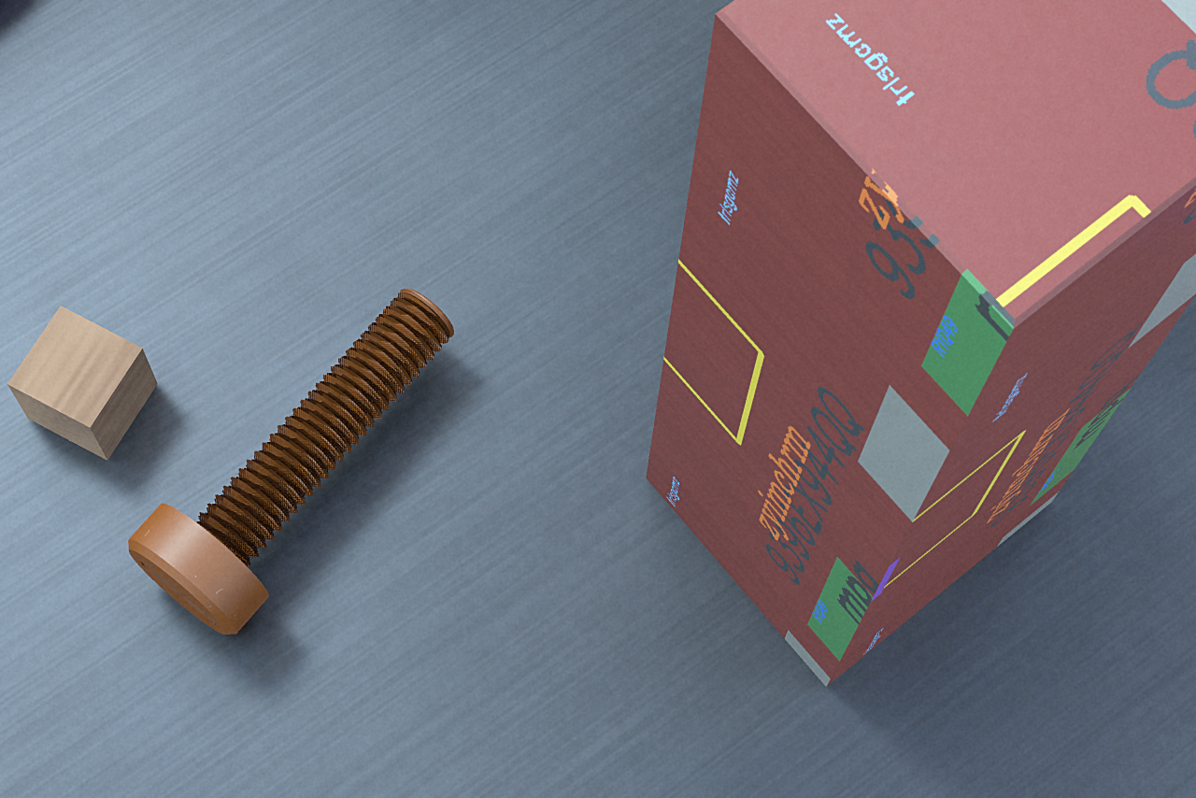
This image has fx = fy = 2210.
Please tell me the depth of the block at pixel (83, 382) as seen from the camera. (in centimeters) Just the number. 47.9
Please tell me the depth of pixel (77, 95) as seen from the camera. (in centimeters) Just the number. 52.8
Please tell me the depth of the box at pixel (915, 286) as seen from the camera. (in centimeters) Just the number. 31.2
